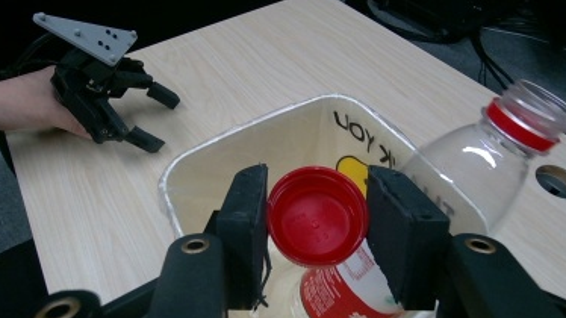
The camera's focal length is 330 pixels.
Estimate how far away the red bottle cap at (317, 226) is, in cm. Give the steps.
Real size ~ 2.8 cm
Endpoints: (317, 167), (317, 265)
Size in pixels = 265 - 167 = 98 px
Depth = focal length * real size / size in pixels = 330 * 2.8 / 98 = 9.4 cm
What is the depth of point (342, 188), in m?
0.097
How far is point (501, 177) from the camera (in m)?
0.148
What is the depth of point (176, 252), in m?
0.066
